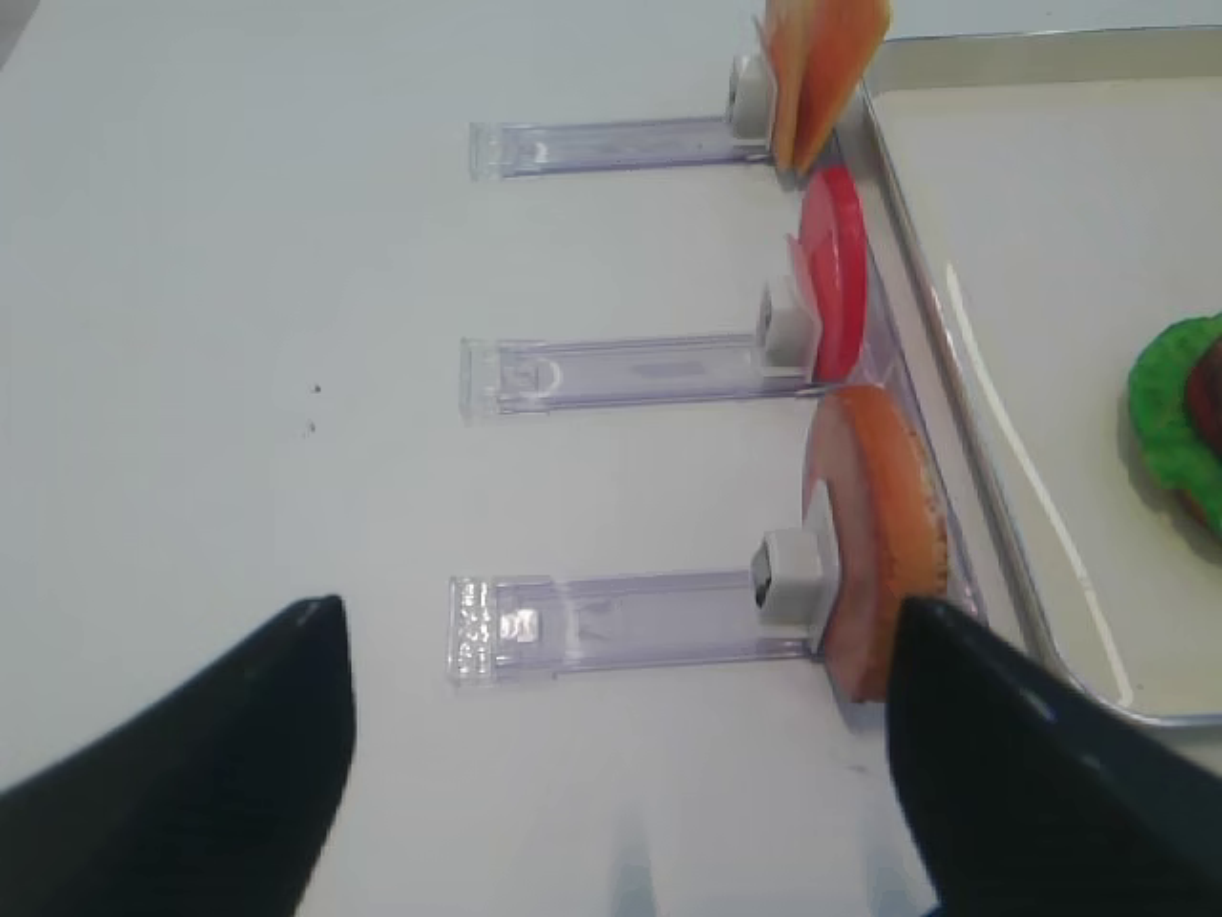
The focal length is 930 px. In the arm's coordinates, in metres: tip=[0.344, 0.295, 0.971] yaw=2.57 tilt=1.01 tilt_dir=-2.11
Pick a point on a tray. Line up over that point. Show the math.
Tray: pixel (1051, 161)
Going straight down, the gripper lands at: (653, 900)
Gap right in the image: about 0.211 m
Gap up in the image: about 0.327 m
Image right, in the arm's axes = (cos(yaw), sin(yaw)) = (cos(2.57), sin(2.57)) = (-0.841, 0.541)
Image up, in the arm's axes = (-sin(yaw), cos(yaw)) = (-0.541, -0.841)
Move = gap right * image right + gap up * image up = 0.211 * (-0.841, 0.541) + 0.327 * (-0.541, -0.841) = (-0.354, -0.161) m
Target = tip + move = (0.344, 0.295) + (-0.354, -0.161) = (-0.010, 0.134) m
Distance to move = sqrt((-0.354)^2 + (-0.161)^2) = 0.389 m
Already lined up (within 0.02 m)? 0.389 >= 0.02, so no
